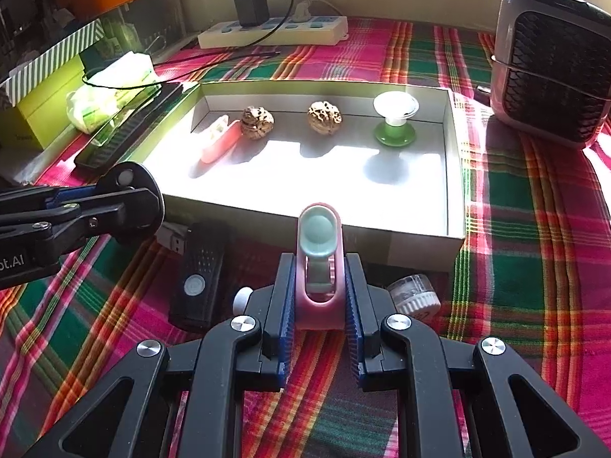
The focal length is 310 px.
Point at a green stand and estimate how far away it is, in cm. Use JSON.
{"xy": [395, 136], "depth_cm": 24.0}
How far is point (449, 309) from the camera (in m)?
0.148
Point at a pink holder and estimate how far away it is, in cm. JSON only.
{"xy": [319, 241], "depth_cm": 11.6}
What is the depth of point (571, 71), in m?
0.169
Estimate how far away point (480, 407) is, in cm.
5.2
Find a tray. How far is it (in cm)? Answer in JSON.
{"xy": [398, 203], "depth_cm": 20.1}
